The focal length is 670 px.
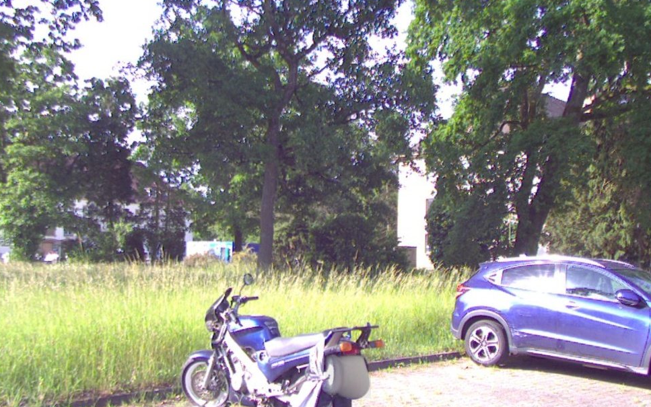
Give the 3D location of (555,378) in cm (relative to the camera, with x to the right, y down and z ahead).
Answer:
(298, 221, 889)

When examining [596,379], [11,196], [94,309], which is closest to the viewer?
[94,309]

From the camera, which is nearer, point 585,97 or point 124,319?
point 124,319

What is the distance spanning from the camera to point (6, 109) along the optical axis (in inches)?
1987

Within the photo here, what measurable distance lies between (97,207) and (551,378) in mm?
41575

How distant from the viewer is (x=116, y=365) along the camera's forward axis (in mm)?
6883

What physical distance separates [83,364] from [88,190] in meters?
44.0

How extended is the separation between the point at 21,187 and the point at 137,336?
43265 millimetres

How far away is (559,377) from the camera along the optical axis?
29.5ft

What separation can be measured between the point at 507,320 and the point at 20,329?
6455mm

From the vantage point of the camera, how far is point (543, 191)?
2778cm

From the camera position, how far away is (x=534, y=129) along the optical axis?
2970 cm

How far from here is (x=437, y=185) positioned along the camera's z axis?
34.6 metres

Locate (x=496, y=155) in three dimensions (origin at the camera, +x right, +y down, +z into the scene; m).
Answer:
(7.45, -2.00, 30.52)

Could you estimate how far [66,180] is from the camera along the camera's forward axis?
161ft

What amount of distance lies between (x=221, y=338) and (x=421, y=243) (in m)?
64.2

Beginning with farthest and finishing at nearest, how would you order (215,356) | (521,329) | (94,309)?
(521,329) → (94,309) → (215,356)

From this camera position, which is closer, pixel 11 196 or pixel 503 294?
pixel 503 294

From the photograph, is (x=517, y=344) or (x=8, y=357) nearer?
(x=8, y=357)

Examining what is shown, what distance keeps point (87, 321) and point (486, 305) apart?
562cm

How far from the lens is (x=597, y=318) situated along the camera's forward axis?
28.7 ft

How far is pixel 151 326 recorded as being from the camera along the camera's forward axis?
7587 millimetres

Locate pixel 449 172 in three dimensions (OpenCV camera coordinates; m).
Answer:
(6.52, -1.55, 36.60)
